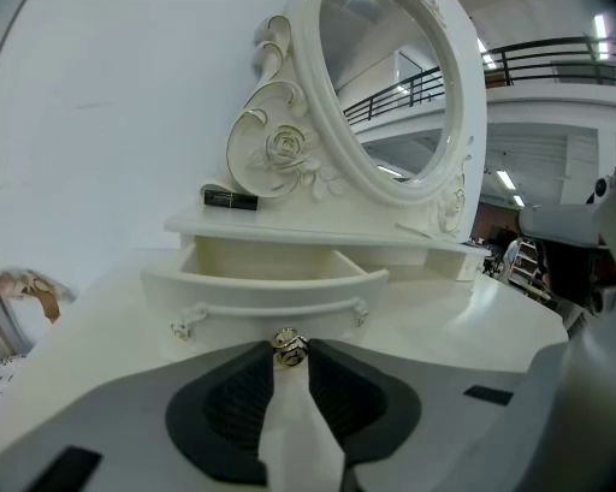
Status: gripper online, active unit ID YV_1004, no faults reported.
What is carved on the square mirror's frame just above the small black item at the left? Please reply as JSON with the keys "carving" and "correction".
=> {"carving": "a rose with leaves", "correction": "the mirror is oval, not square"}
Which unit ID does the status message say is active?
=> YV_1004
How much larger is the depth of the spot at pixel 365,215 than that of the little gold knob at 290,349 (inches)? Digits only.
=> 9.9
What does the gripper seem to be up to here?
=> It seems to be opening or closing the small drawer of a white dressing table.
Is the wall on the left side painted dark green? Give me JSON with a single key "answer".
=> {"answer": "no"}
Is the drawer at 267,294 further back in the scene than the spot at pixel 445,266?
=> Nope.
